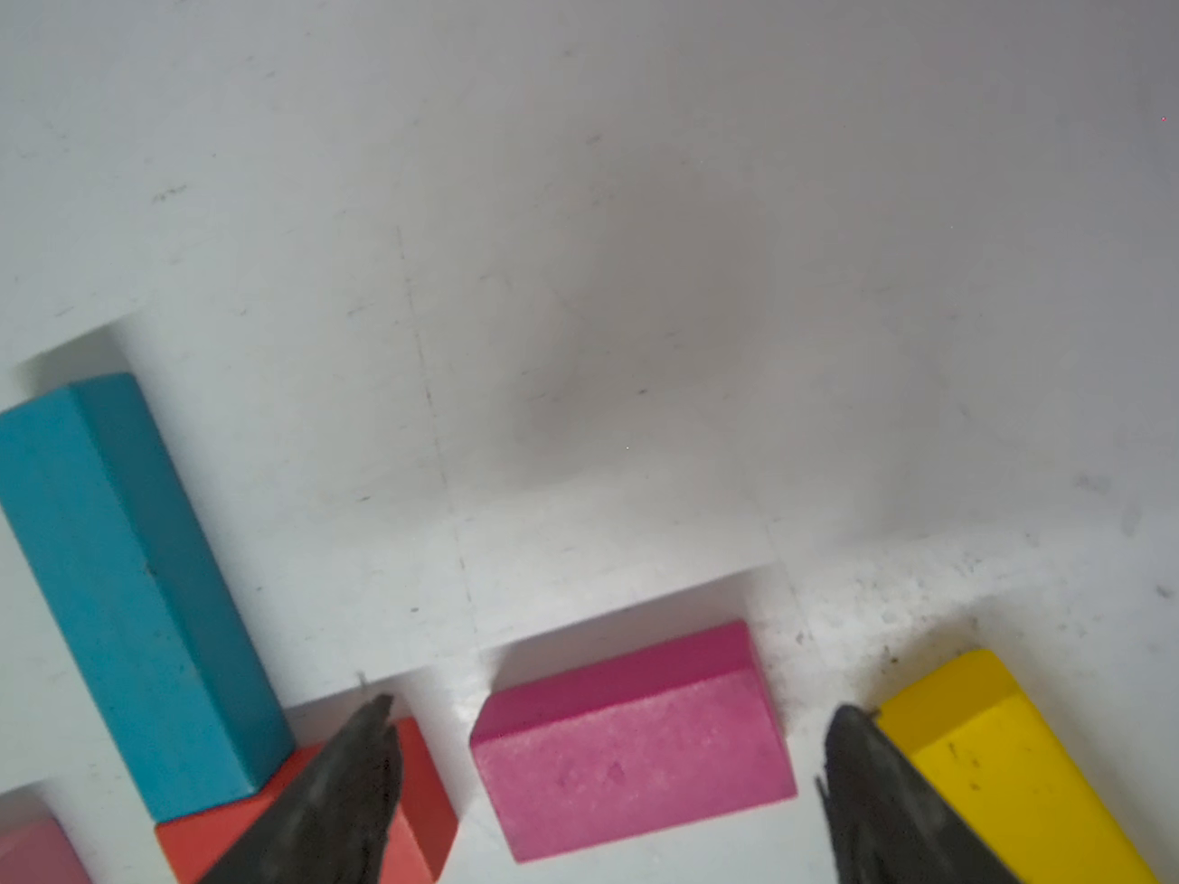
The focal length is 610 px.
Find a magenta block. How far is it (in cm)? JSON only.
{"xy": [632, 747], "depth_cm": 11.7}
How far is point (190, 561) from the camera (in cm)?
13.0
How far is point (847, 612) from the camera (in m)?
0.12
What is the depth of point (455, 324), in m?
0.12
